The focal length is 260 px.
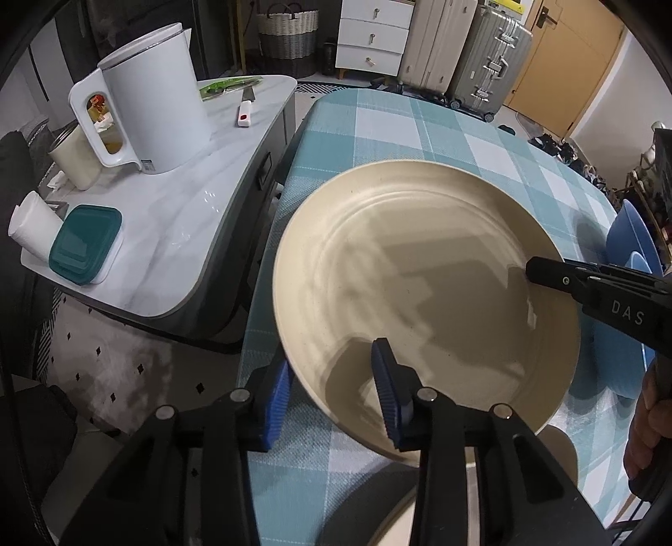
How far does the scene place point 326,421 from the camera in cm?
13.8

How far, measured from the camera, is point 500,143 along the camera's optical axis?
0.936 ft

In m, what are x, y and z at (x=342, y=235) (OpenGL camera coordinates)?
(0.006, 0.028, -0.162)

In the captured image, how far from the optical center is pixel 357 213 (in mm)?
168

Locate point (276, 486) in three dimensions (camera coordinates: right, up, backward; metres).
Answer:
(-0.034, -0.126, -0.117)

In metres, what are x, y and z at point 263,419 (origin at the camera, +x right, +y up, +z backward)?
(-0.022, -0.043, -0.069)

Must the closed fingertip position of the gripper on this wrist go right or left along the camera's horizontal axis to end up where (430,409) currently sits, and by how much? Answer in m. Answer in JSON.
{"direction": "right", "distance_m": 0.030}

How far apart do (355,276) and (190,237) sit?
227 millimetres

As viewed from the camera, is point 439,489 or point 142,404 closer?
point 439,489

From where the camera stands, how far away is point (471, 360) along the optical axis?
0.427 feet

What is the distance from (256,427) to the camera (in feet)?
0.220

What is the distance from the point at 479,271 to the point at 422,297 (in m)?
0.049

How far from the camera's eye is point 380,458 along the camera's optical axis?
0.427 feet

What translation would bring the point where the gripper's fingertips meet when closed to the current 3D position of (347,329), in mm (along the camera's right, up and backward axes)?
(8, 8, -5)

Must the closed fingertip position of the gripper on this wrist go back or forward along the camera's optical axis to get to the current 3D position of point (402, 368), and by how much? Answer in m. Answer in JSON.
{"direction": "back", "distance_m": 0.034}

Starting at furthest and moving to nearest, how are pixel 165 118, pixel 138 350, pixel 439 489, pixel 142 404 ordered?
1. pixel 138 350
2. pixel 142 404
3. pixel 165 118
4. pixel 439 489

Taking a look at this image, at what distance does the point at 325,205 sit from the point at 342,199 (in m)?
0.015

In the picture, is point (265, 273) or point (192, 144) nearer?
point (265, 273)

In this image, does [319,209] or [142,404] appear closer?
[319,209]

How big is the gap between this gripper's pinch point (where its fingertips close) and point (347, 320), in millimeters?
17

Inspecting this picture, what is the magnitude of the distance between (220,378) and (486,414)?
58.5 centimetres

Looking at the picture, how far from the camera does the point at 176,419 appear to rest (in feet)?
0.198

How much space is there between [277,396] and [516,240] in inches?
7.63

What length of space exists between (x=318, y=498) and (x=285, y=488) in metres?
0.022

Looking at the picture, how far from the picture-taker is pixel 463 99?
106.0 centimetres

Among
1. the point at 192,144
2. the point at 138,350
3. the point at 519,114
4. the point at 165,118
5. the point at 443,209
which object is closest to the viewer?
the point at 443,209

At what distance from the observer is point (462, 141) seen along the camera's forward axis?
0.268m
